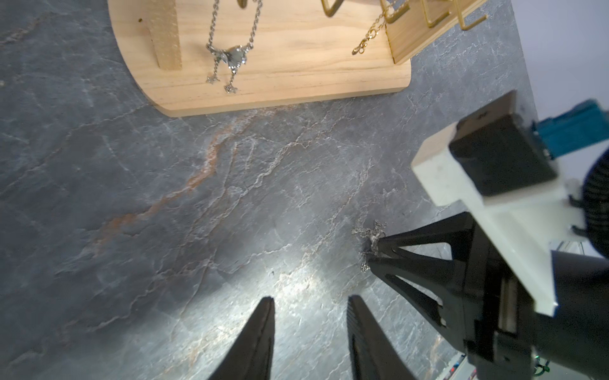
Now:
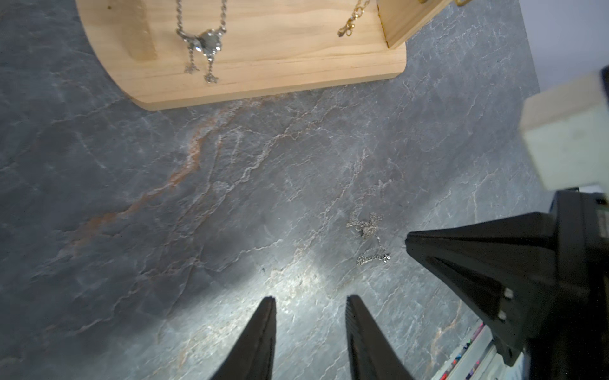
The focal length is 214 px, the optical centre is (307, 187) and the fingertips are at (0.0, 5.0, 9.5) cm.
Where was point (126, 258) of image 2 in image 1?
[144, 258]
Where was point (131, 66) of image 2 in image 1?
[157, 75]
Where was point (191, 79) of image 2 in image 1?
[211, 89]
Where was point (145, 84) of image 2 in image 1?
[169, 92]
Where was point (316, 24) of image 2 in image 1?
[328, 40]
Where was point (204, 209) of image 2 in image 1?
[219, 212]
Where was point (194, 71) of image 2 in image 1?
[215, 81]
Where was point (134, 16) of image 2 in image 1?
[167, 31]
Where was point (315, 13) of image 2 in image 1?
[327, 30]
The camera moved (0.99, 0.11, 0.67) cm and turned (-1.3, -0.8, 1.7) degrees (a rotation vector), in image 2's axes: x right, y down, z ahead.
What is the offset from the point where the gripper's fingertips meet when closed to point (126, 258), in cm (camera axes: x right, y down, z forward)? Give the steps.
In image 1: (144, 258)
Lens distortion: small
Corrected for the turn = (144, 258) rotated by (1.3, 0.8, -1.7) degrees = (152, 257)
Parallax in x = 152 − 126 = 26 px
Pixels from centre = 152 − 307 = -155 px
Depth = (focal length × move right − pixels from centre × move ahead) / parallax = (214 × 0.99 − (-155) × 0.67) / 26 = (211.86 − (-103.85)) / 26 = 315.71 / 26 = 12.1 cm
Right of the camera ≈ -10.2 cm
Down from the camera ≈ 3.8 cm
Offset = (right, down, depth) − fingertips = (-10.2, 3.8, 12.1) − (0.0, 5.0, 9.5) = (-10.2, -1.2, 2.6) cm
Would closing now pinch that exact spot? no
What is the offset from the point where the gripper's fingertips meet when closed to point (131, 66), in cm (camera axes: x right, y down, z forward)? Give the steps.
In image 1: (157, 75)
Lens distortion: small
Corrected for the turn = (157, 75) rotated by (1.3, 0.8, -1.7) degrees = (156, 74)
Parallax in x = 156 − 131 = 25 px
Pixels from centre = 156 − 307 = -151 px
Depth = (focal length × move right − pixels from centre × move ahead) / parallax = (214 × 0.99 − (-151) × 0.67) / 25 = (211.86 − (-101.17)) / 25 = 313.03 / 25 = 12.5 cm
Right of the camera ≈ -10.3 cm
Down from the camera ≈ -6.6 cm
Offset = (right, down, depth) − fingertips = (-10.3, -6.6, 12.5) − (0.0, 5.0, 9.5) = (-10.3, -11.6, 3.0) cm
Would closing now pinch that exact spot? no
